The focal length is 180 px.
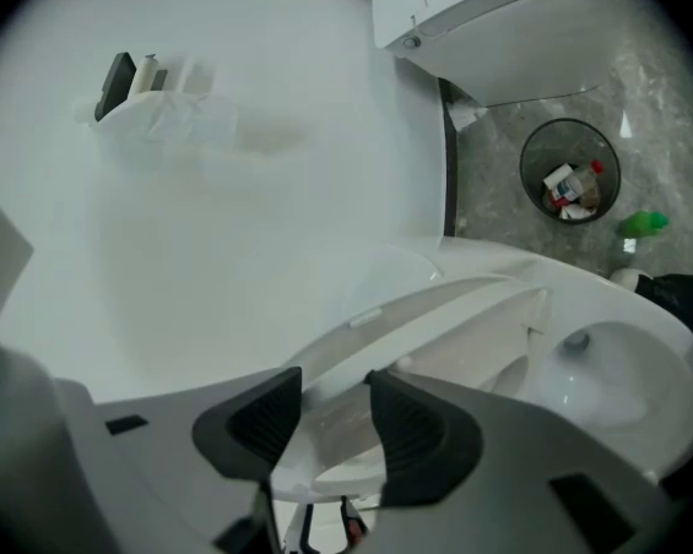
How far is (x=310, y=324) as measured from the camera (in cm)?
51.0

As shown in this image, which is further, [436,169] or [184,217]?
[436,169]

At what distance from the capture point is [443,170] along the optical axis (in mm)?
647

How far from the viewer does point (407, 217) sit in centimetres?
60.0

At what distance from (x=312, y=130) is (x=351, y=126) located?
11.8 centimetres

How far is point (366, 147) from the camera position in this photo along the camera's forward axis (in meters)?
0.462

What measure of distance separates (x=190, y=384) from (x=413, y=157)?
3.227 ft

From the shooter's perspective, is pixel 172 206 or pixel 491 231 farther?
pixel 491 231

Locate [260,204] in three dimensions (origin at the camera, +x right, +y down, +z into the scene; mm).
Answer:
(-191, -164, 373)

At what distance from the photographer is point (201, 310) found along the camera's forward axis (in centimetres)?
35.7

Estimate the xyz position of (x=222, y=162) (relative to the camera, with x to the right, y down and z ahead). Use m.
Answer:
(-0.261, -0.246, 0.309)

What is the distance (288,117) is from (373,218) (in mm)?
352

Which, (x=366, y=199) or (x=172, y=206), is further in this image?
(x=366, y=199)

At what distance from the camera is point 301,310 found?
48.5 centimetres

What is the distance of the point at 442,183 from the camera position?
656mm

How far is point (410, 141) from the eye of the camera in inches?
20.93

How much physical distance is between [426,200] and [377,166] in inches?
9.67
